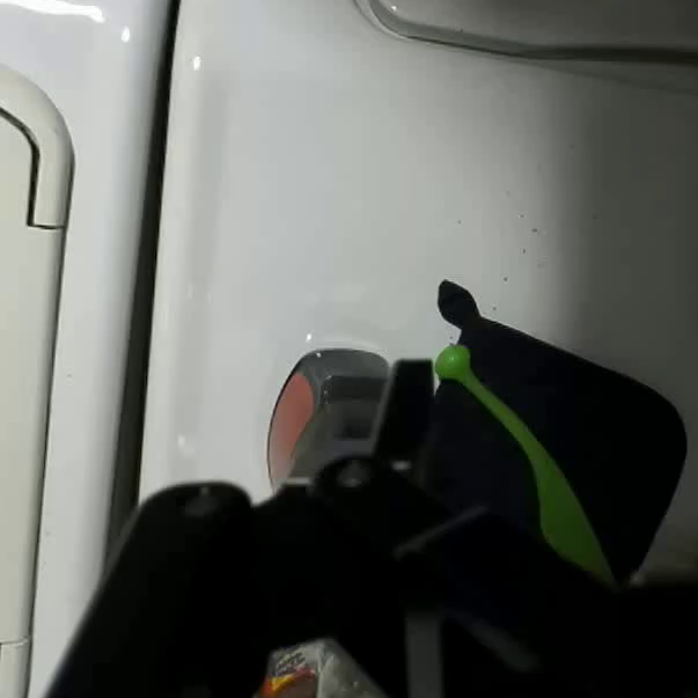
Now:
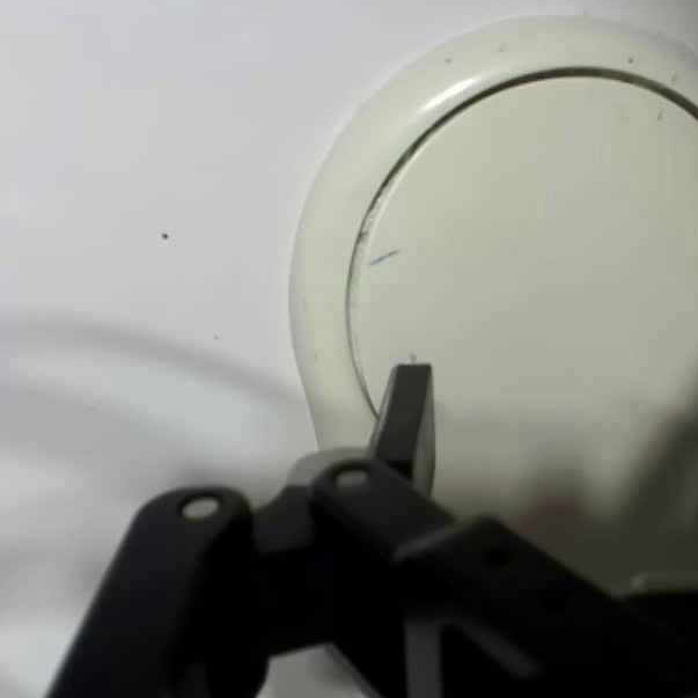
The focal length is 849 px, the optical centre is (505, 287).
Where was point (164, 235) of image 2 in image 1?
out of view
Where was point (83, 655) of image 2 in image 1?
on the gripper
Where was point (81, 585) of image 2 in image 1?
out of view
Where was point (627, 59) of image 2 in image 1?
out of view
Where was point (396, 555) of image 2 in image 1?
on the gripper
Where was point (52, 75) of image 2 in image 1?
out of view
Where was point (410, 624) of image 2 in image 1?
on the gripper
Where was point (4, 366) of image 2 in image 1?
out of view
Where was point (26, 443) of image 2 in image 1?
out of view
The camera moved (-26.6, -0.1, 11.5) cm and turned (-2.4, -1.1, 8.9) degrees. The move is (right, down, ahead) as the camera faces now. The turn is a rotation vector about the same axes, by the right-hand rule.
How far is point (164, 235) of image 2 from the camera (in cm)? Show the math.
Match in image 1: out of view, so can't triangulate
Depth by eye ≈ 21.6 cm
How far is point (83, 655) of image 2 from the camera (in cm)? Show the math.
Match in image 1: it moves with the camera, so can't triangulate
Depth by eye ≈ 8.3 cm
